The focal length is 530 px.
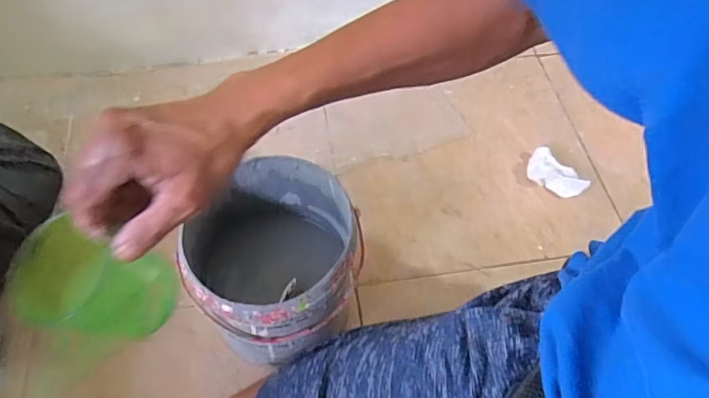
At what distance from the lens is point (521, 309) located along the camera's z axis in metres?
0.416

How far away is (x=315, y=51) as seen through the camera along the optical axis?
0.344 meters

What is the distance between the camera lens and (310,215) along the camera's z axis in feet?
2.124

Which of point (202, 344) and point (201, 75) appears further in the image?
point (201, 75)

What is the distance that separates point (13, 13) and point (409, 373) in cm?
76.4

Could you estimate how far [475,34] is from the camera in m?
0.350

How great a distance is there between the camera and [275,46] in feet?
2.935

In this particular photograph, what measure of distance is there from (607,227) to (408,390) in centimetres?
46.8

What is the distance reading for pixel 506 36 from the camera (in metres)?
0.361

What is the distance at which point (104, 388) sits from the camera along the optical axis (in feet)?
1.979

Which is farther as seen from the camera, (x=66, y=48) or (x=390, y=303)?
(x=66, y=48)

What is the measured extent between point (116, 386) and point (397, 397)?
0.360 metres

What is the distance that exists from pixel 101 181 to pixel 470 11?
245 mm

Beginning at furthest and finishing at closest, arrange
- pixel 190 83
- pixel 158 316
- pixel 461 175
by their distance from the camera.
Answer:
pixel 190 83
pixel 461 175
pixel 158 316

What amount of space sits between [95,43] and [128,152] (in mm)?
644

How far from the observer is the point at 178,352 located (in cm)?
63.0

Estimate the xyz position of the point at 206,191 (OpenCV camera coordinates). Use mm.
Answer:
(-87, -5, 314)

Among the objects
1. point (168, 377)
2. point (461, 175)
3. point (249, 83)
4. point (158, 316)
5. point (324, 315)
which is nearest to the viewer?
point (249, 83)

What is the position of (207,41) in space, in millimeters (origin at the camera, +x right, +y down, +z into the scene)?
(-237, -254, 860)

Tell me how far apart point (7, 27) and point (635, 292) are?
88.2cm

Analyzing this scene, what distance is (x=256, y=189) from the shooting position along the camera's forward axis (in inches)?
23.85

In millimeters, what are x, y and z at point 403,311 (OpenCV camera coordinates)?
(63, 143, 680)
